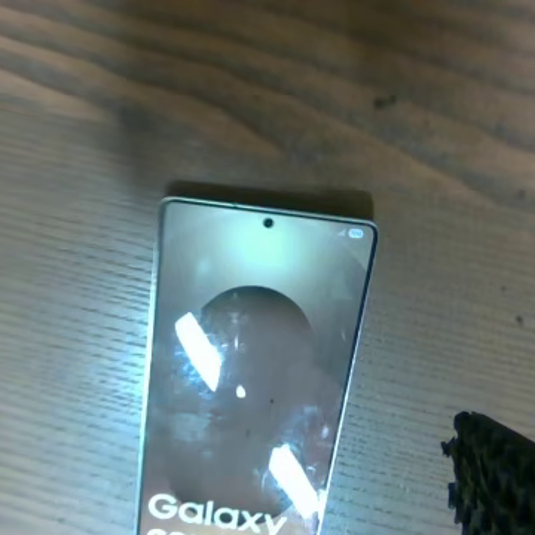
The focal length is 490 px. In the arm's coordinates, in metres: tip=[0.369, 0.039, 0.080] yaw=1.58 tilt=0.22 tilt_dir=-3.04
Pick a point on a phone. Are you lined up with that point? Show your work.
Phone: at (262, 268)
Where the gripper would land: (228, 306)
Gap right in the image ~ 0.012 m
Gap up in the image ~ 0.015 m
Image right, in the arm's axes = (cos(yaw), sin(yaw)) = (cos(1.58), sin(1.58)) = (-0.009, 1.000)
Image up, in the arm's axes = (-sin(yaw), cos(yaw)) = (-1.000, -0.009)
Move = gap right * image right + gap up * image up = 0.012 * (-0.009, 1.000) + 0.015 * (-1.000, -0.009) = (-0.015, 0.012) m
New position = tip + move = (0.369, 0.039) + (-0.015, 0.012) = (0.354, 0.051) m
Length of the move = sqrt((-0.015)**2 + 0.012**2) = 0.019 m
Lined up (within 0.02 m)? 0.019 < 0.02, so yes
